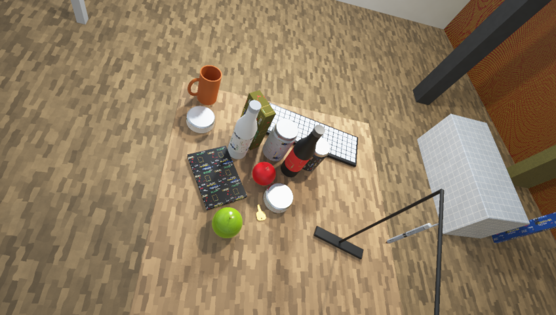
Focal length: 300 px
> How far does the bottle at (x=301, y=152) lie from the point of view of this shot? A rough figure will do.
83 cm
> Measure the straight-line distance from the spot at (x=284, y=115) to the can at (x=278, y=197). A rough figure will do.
33 cm
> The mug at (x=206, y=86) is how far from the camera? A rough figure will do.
91 cm
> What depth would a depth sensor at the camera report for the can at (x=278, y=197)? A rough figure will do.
86 cm
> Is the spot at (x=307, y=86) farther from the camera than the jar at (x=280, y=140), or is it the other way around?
the spot at (x=307, y=86)
